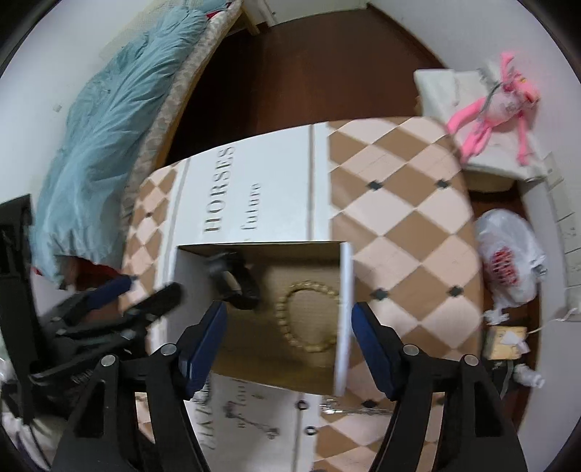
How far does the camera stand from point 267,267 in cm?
25.1

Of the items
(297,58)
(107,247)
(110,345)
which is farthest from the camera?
(297,58)

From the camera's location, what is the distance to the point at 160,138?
1.639 feet

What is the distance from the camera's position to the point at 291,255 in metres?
0.22

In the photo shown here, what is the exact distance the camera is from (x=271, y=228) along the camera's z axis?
264mm

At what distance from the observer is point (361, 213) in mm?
232

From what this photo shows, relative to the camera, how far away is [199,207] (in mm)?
313

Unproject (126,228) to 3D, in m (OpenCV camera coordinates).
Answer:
(-0.384, -0.043, 0.430)

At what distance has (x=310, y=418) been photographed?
0.20 meters

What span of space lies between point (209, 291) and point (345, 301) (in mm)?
181

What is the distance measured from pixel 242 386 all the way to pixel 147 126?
2.090ft

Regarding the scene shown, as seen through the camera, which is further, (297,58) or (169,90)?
(297,58)

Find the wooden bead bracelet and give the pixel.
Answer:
[309, 316]

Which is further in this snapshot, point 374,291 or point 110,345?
point 374,291

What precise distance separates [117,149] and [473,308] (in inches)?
27.32

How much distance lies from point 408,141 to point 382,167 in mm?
58

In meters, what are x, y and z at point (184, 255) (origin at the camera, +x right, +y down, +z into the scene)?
(-0.114, 0.009, 0.228)

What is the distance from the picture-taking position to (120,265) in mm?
405
